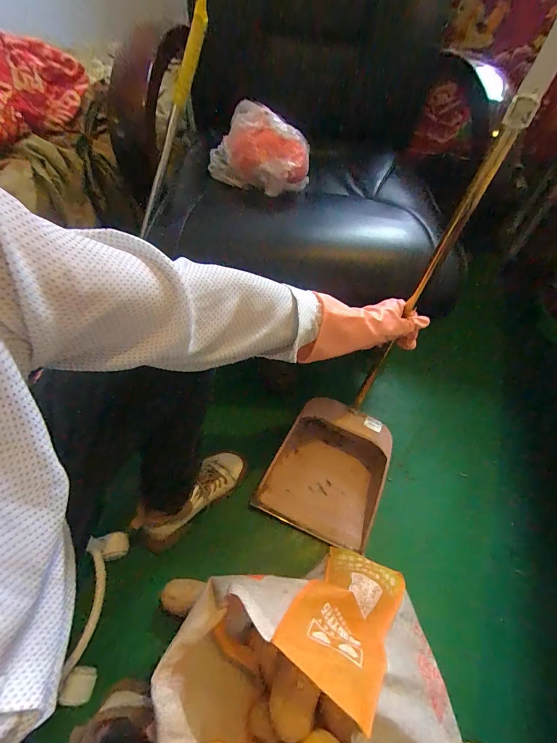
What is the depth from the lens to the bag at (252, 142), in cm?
65.9
